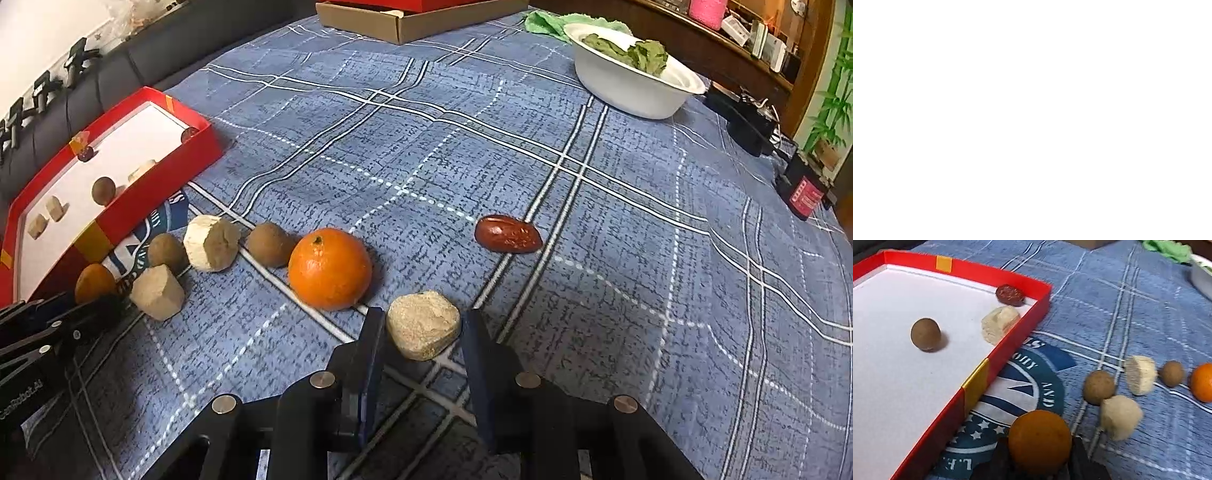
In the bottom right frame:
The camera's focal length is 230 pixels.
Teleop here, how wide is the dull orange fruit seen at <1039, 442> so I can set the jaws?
3.1 cm
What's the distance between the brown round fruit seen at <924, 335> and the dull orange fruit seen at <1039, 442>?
11.1 cm
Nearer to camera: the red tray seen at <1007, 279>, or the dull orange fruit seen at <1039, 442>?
The dull orange fruit
